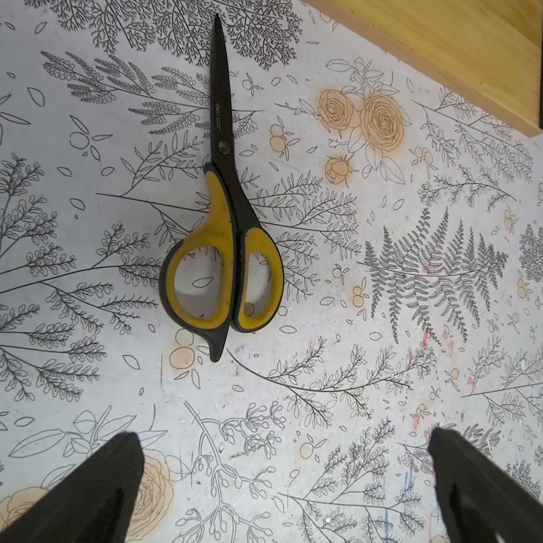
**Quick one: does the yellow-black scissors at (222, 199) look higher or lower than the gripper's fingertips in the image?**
Higher

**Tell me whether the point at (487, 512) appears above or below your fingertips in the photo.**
Below

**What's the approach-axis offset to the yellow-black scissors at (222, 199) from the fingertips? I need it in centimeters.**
10.1 centimeters

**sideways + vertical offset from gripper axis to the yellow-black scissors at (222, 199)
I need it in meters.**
Left: 0.030 meters / up: 0.043 meters

